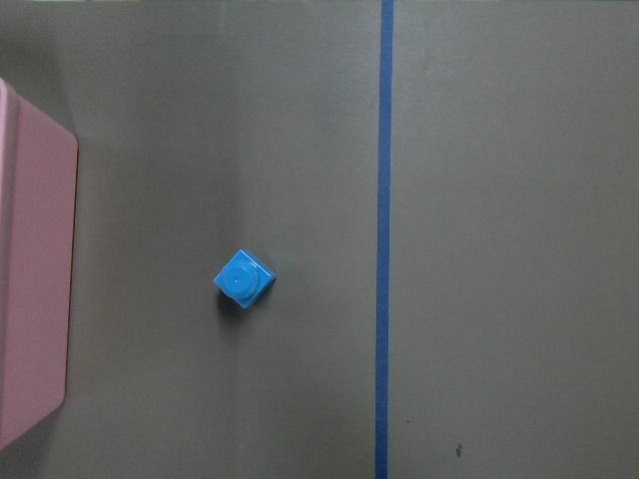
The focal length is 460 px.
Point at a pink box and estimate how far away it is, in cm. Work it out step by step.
Position in the image: (38, 150)
Edges: (38, 111), (38, 421)
Apparent span = 421 - 111 = 310 px
Actual span ≈ 22.0 cm
Distance = focal length × actual span / apparent span = 460 × 22.0 / 310 = 32.6 cm
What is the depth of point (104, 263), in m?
0.38
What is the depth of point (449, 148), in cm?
37.9
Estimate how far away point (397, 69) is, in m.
0.38
